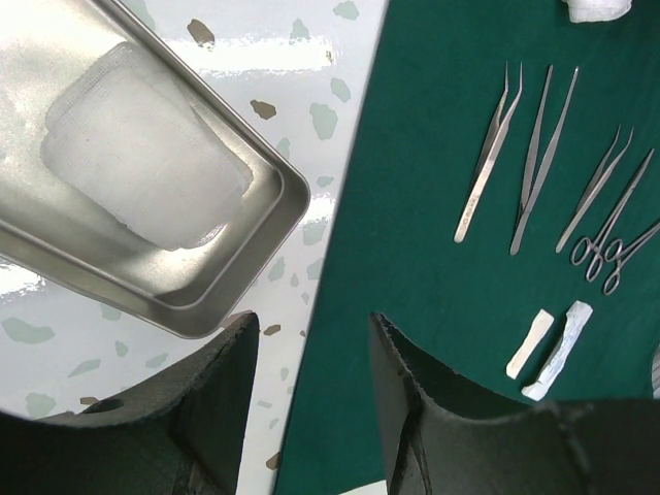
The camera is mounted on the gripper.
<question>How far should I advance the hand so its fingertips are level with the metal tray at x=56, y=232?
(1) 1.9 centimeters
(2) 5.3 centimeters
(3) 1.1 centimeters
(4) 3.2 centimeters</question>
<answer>(4)</answer>
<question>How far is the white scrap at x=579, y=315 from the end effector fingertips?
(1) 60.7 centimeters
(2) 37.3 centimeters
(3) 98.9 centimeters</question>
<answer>(2)</answer>
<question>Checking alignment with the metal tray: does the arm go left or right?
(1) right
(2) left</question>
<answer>(2)</answer>
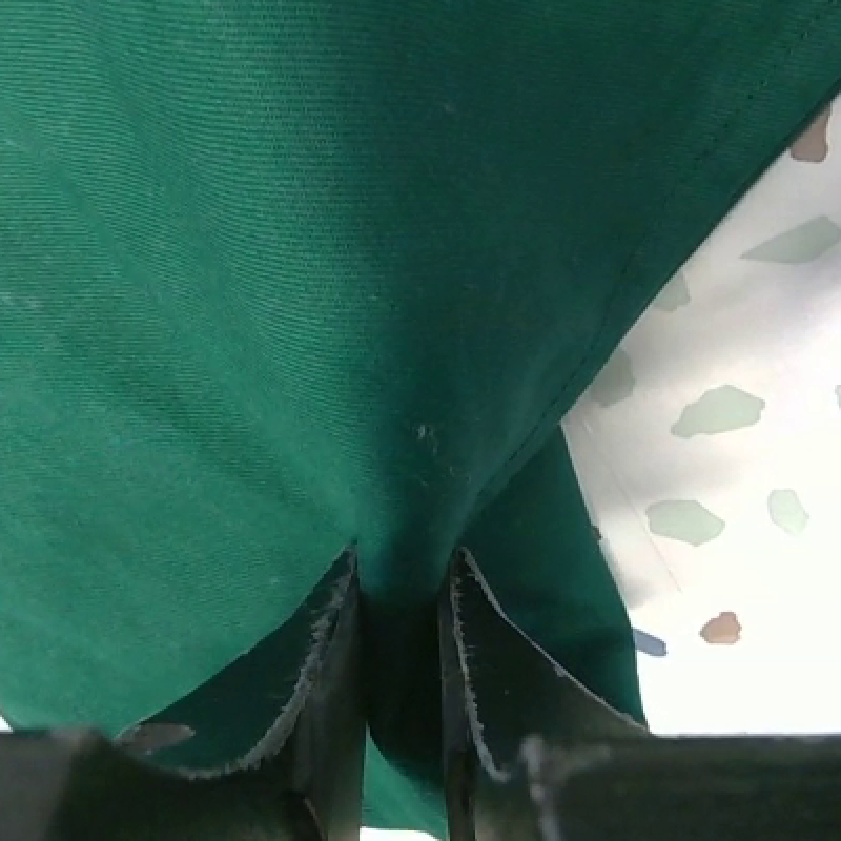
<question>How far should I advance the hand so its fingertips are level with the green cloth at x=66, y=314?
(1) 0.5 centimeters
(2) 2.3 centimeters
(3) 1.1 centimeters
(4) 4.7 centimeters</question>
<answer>(4)</answer>
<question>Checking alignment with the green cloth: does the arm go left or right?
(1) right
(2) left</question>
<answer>(2)</answer>
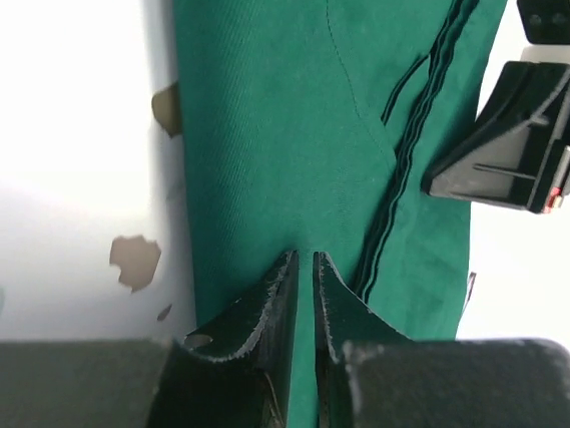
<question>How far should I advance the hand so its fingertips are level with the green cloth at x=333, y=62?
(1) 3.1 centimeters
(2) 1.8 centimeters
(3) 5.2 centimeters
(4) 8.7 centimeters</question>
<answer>(3)</answer>
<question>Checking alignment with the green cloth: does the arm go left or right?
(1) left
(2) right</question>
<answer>(2)</answer>
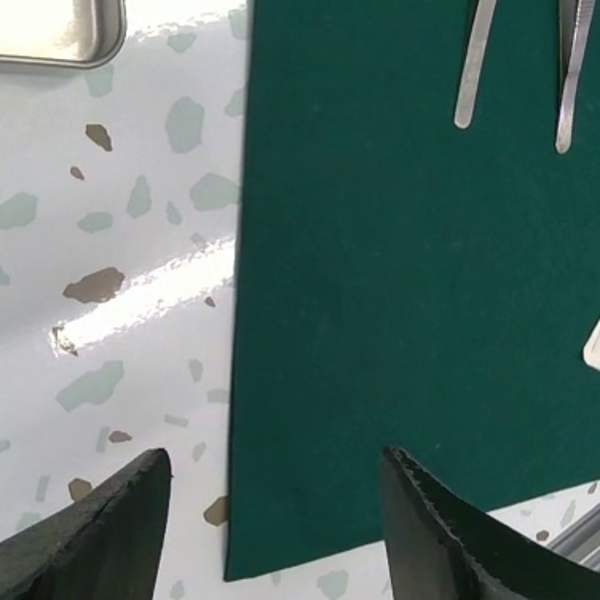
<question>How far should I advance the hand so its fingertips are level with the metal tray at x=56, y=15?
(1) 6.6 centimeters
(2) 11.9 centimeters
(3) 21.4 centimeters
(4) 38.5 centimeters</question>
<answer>(2)</answer>
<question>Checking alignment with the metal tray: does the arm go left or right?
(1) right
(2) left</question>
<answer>(2)</answer>
